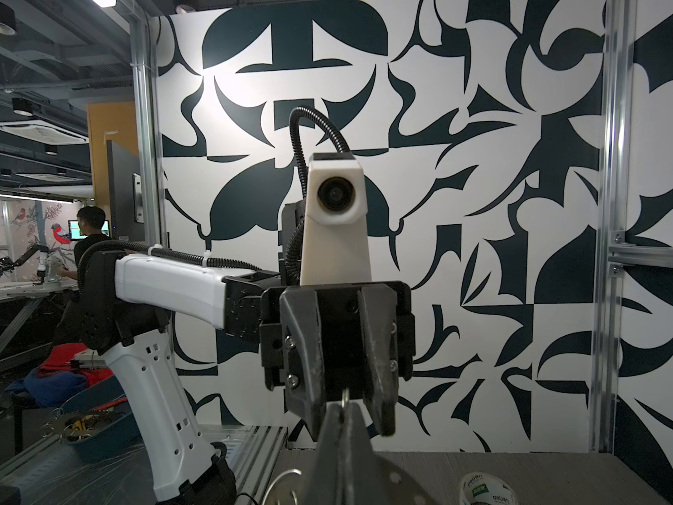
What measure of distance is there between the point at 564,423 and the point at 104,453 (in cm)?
103.5

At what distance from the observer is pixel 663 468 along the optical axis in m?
0.503

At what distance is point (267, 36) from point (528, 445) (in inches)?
42.63

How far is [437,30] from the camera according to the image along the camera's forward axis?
61.8 centimetres

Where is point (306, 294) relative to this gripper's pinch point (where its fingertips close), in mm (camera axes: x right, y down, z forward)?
(-19, -28, 73)

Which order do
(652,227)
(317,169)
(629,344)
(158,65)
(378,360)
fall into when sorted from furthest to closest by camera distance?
(158,65) → (629,344) → (652,227) → (317,169) → (378,360)

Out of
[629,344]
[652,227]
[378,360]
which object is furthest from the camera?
[629,344]

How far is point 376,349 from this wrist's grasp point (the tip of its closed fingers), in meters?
0.040

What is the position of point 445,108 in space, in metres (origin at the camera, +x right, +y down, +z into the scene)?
(0.243, -0.300, 0.626)

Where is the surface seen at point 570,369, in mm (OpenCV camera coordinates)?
(542, 254, 636)

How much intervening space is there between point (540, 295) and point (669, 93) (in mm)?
405

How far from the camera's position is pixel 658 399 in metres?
0.514

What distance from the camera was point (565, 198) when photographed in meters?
0.615

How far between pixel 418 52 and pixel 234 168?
48.4 centimetres

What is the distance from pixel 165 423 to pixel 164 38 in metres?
0.765

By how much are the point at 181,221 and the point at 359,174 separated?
0.662 metres

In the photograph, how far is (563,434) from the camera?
646 mm

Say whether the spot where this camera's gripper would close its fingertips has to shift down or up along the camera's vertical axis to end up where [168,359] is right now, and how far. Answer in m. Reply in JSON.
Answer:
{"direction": "down", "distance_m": 0.092}

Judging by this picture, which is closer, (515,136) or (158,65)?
(515,136)

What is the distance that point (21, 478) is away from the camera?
57.6cm

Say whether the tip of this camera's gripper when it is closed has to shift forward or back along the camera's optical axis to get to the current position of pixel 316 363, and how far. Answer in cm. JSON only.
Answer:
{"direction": "forward", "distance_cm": 2.9}

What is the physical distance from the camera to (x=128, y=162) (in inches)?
27.03

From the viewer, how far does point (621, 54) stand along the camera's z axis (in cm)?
56.9

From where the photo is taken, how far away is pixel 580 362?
0.633 metres

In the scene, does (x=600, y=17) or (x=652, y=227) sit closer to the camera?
(x=652, y=227)

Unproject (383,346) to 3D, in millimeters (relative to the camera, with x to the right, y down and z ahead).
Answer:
(22, 41, 130)
